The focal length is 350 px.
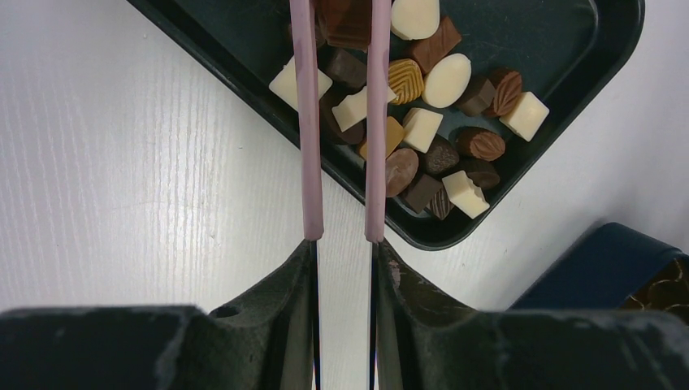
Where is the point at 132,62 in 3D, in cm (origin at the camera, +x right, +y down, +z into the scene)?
(-11.9, -7.3, 19.0)

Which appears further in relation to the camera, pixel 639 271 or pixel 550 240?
pixel 550 240

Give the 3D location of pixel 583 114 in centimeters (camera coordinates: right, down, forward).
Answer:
(19.5, -6.9, 29.0)

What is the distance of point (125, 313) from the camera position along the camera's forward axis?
0.111ft

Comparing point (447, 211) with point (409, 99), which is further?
point (447, 211)

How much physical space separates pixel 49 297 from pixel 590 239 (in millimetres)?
420

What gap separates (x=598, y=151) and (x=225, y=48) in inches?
12.35

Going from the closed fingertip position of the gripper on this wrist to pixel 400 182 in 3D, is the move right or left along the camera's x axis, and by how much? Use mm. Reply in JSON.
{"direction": "right", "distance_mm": 37}

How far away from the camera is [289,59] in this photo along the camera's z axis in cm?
19.8

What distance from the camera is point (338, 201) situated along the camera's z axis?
0.250 metres

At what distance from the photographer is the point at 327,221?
9.92 inches

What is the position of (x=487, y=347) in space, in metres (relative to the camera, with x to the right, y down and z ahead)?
(0.014, 0.015, 0.035)

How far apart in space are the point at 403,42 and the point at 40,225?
245 mm

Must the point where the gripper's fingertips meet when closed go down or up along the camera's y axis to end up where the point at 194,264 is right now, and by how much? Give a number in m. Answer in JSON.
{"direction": "down", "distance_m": 0.027}

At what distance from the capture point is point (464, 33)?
23.8 centimetres

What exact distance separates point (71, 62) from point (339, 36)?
0.519ft

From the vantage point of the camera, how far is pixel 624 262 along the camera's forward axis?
0.287m

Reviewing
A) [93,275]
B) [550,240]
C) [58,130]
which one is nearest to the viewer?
[58,130]

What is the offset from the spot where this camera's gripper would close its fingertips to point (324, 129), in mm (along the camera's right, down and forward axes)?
(-14, -60, 68)

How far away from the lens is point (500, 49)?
249 mm

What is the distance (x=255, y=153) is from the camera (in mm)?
224

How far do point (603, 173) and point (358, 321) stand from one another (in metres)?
0.257

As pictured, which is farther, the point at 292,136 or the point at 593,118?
the point at 593,118

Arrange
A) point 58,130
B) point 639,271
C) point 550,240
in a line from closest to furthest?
point 58,130, point 639,271, point 550,240

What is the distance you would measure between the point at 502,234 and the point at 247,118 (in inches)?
9.04

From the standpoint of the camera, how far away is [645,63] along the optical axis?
0.292 metres

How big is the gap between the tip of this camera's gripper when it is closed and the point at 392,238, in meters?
0.130
